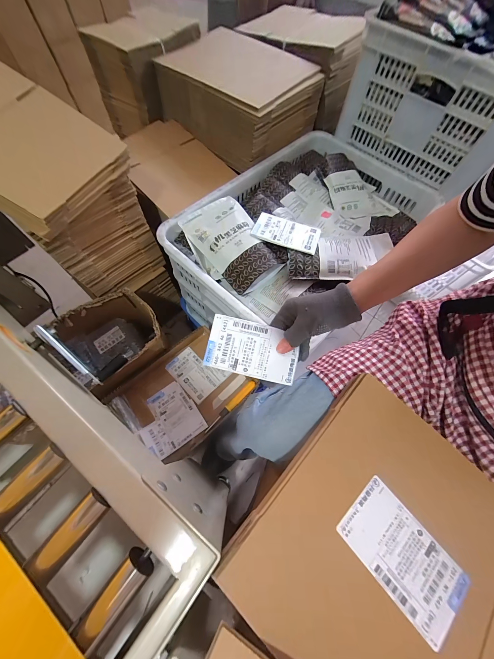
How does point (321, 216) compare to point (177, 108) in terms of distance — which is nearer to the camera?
point (321, 216)

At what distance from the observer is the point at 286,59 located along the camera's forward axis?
70.2 centimetres

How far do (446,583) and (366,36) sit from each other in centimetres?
95.6

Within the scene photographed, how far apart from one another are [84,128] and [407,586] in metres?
0.819

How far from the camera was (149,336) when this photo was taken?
0.790 m

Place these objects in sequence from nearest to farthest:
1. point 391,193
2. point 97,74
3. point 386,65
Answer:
1. point 386,65
2. point 391,193
3. point 97,74

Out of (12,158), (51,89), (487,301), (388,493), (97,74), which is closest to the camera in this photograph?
(388,493)

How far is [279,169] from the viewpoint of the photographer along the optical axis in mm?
643

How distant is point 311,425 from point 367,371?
4.72 inches

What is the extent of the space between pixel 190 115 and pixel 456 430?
93.4 centimetres

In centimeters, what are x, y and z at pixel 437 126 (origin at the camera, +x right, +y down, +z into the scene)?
(43.6, -46.6, 56.3)

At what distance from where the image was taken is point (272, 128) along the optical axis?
24.57 inches

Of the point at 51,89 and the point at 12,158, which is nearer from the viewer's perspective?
the point at 12,158

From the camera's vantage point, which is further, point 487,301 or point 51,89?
point 51,89

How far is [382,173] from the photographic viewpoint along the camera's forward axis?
2.254 ft

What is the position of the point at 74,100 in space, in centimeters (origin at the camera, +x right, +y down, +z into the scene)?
(-93.6, -124.7, 133.3)

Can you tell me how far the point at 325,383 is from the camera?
0.374m

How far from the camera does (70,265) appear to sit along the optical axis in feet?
1.685

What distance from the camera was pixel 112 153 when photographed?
1.660 ft

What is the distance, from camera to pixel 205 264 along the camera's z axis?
52.4 cm

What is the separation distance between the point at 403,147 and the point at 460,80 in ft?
0.458

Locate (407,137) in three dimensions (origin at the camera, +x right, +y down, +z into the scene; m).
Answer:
(0.401, -0.479, 0.611)

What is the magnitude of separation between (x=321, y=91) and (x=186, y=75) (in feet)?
1.207
